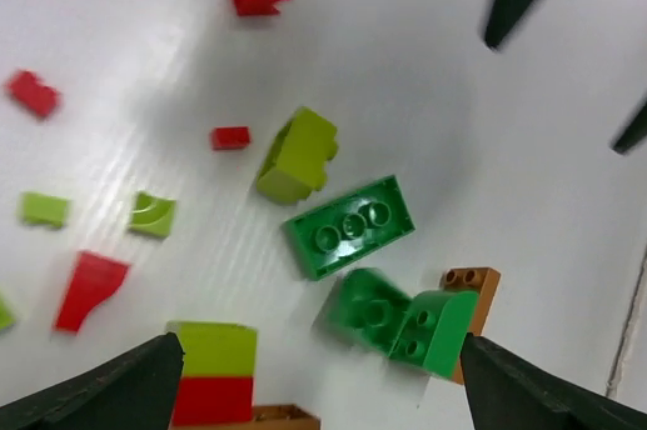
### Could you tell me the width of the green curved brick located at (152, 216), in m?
Somewhere near 0.016m.

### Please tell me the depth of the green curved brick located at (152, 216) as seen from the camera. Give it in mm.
Looks like 203mm.

